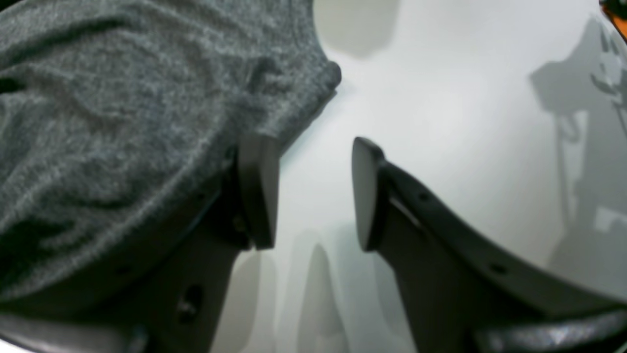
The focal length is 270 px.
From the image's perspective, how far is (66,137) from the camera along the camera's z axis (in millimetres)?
149

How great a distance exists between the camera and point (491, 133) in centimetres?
19.6

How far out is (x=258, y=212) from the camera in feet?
0.288

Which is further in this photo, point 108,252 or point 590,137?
point 590,137

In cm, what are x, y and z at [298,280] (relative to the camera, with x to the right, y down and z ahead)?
(-0.9, 5.4, 13.9)

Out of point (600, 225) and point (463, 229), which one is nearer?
point (463, 229)

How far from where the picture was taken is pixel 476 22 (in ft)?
0.810

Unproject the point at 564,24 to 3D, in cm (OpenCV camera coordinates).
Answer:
(25.1, -15.3, 26.5)

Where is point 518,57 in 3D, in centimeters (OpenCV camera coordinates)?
(18.0, -10.6, 23.5)

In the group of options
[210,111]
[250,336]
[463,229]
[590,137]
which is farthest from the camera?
[590,137]

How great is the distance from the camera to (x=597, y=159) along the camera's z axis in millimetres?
200

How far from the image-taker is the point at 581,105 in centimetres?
22.1

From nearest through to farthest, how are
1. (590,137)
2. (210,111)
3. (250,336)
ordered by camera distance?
(250,336)
(210,111)
(590,137)

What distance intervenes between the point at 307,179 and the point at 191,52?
118 mm

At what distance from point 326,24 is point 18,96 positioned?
0.686 ft

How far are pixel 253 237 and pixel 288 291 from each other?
0.186 ft

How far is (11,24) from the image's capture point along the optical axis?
0.174 meters

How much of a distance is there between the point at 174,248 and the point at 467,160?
7.30 inches

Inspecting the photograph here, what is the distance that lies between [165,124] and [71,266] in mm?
86

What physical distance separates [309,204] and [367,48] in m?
0.139

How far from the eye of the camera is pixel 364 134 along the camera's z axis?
18.0 centimetres

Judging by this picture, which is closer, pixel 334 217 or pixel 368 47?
pixel 334 217

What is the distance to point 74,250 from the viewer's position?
0.428 ft
